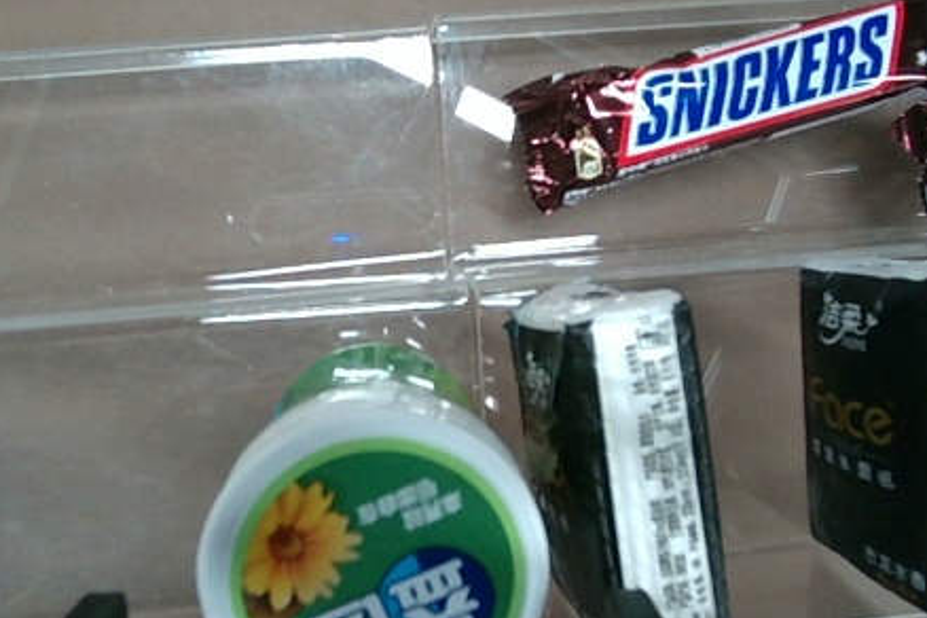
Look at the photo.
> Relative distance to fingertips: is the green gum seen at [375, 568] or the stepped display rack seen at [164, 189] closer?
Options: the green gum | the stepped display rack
the green gum
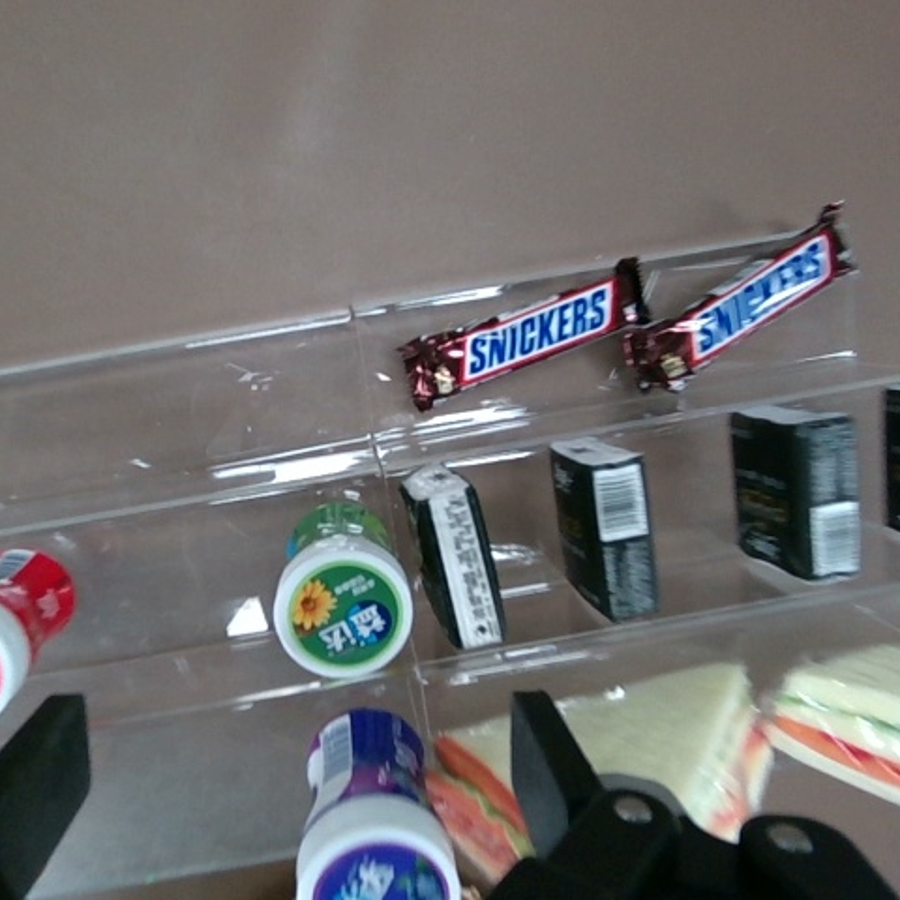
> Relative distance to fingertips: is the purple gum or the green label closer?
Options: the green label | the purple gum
the purple gum
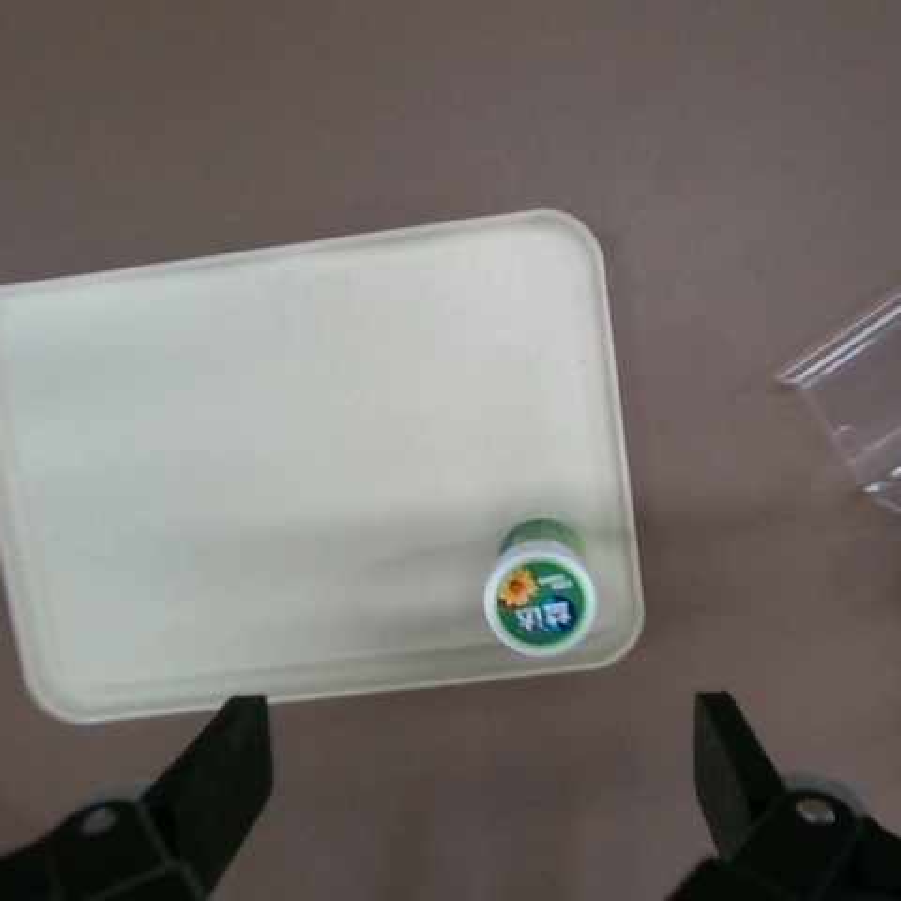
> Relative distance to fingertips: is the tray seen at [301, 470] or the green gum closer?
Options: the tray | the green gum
the green gum
